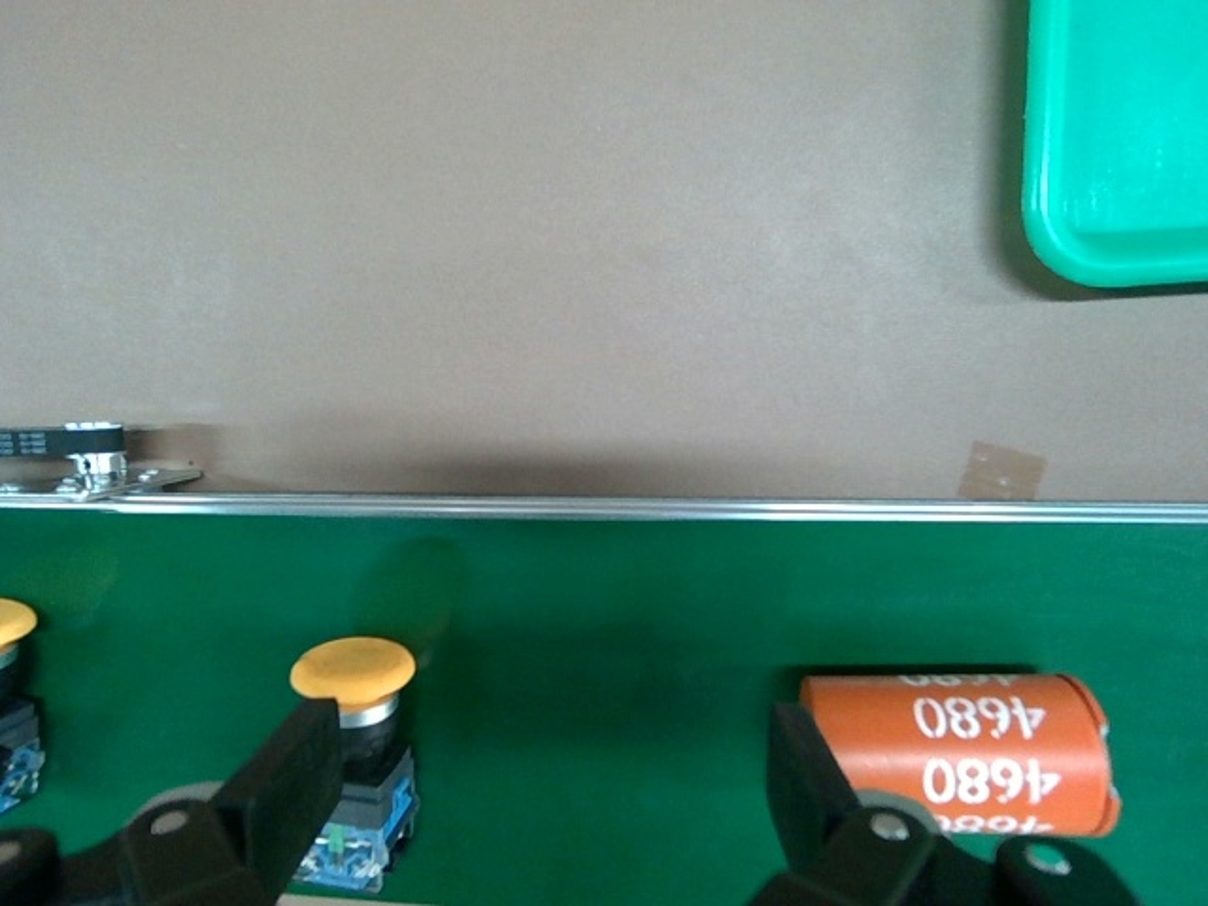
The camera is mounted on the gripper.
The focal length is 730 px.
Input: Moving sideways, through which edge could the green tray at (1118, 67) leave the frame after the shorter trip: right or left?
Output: right
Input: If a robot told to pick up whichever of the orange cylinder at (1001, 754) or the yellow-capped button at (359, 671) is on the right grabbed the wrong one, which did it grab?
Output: the yellow-capped button
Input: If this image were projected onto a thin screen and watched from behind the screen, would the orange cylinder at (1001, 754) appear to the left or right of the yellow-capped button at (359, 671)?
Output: left
